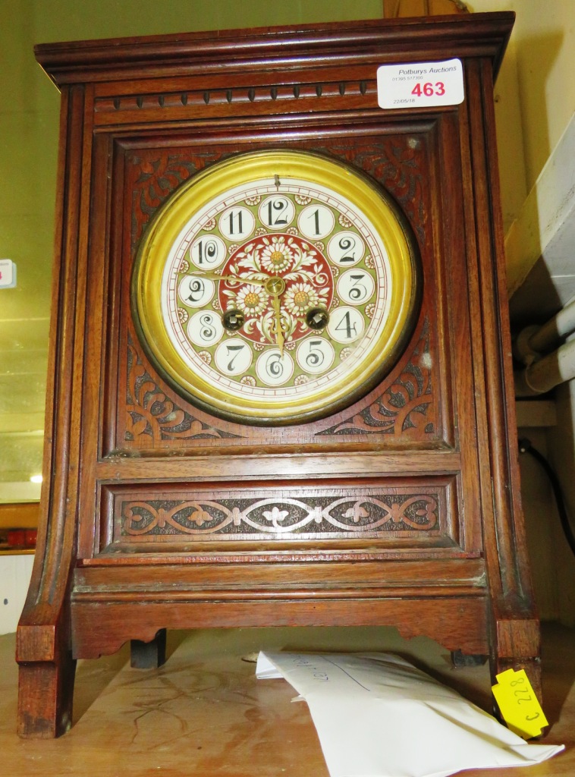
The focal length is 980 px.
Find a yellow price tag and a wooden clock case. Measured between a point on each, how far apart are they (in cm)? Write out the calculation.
Yellow price tag: pixel (519, 704), depth ~ 44.5 cm
Wooden clock case: pixel (284, 486), depth ~ 50.2 cm
Gap across the image ~ 14.3 cm
Depth gap = 50.2 - 44.5 = 5.7 cm
Total distance = sqrt(gap across the image**2 + depth gap**2) = sqrt(14.3**2 + 5.7**2) = 15.4 cm
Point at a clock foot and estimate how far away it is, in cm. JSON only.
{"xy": [45, 697], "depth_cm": 46.1}
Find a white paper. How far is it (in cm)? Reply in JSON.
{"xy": [420, 84], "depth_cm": 52.8}
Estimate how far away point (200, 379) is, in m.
0.520
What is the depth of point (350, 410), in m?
0.513
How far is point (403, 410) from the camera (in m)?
0.511
